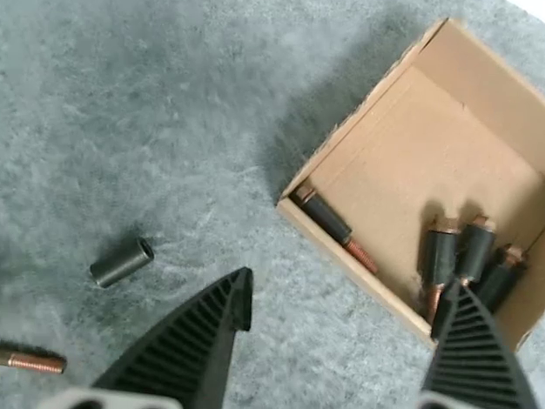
The distance between the lens and the loose copper bolt at (30, 360) is 24.1cm.
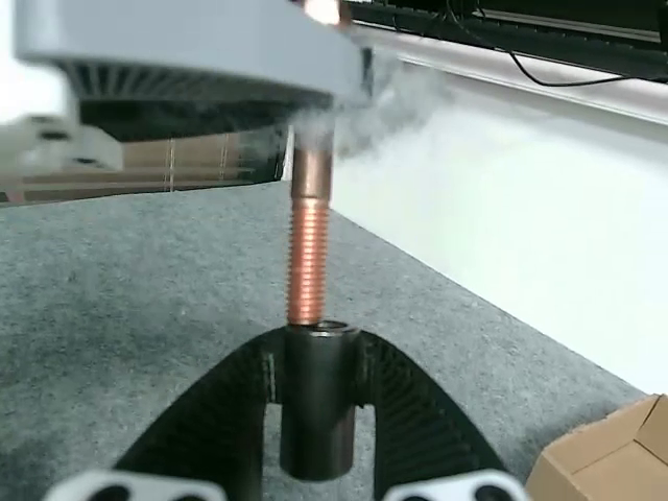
The distance between the lens and the black sleeve at (318, 397) is 11.5cm.
